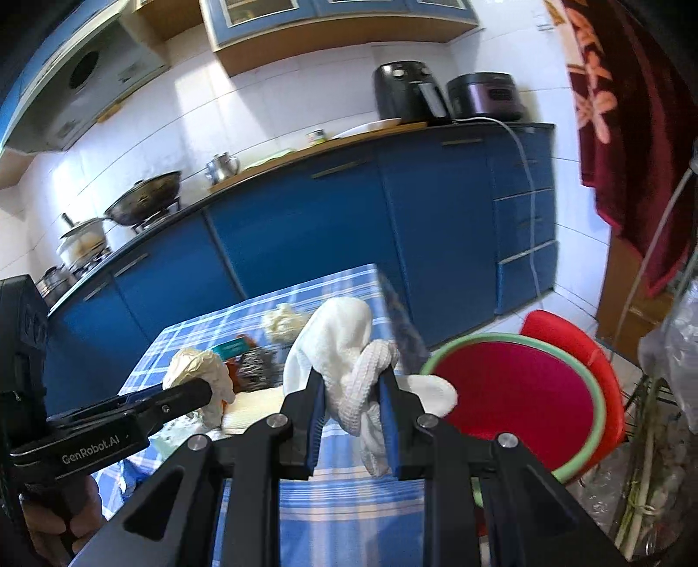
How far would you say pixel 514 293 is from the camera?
96.2cm

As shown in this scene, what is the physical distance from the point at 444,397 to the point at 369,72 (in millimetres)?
1335

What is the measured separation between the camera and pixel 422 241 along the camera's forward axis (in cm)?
77.2

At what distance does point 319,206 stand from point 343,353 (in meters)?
0.613

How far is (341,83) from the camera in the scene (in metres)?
0.891

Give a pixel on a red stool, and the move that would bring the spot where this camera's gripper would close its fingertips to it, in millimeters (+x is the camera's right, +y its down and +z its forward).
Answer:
(567, 336), offset (327, 15, 173)

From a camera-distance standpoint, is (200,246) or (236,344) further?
(200,246)

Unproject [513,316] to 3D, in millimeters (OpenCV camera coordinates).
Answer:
(714, 61, 1011)

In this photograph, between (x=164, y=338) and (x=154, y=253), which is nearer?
(x=164, y=338)

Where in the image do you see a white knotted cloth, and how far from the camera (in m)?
(349, 345), 0.113 m

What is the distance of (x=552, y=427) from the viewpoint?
29.8 cm

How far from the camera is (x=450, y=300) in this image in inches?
35.61

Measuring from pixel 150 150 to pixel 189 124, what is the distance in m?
0.217

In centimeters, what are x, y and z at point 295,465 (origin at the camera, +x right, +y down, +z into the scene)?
(-1.5, 4.4, 6.2)

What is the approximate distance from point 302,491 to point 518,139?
3.547 feet

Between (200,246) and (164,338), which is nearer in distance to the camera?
(164,338)

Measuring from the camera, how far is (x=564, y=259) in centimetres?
90.3

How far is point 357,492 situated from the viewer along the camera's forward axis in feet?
0.574

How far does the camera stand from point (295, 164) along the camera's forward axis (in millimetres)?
591

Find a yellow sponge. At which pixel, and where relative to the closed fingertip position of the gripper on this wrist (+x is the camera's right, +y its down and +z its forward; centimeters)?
[253,410], offset (-10.2, 7.7, 12.2)
